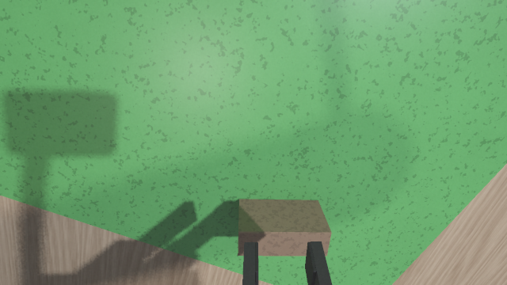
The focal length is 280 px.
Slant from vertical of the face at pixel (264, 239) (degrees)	90 degrees
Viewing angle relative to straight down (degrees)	24 degrees
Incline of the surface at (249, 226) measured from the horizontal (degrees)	90 degrees
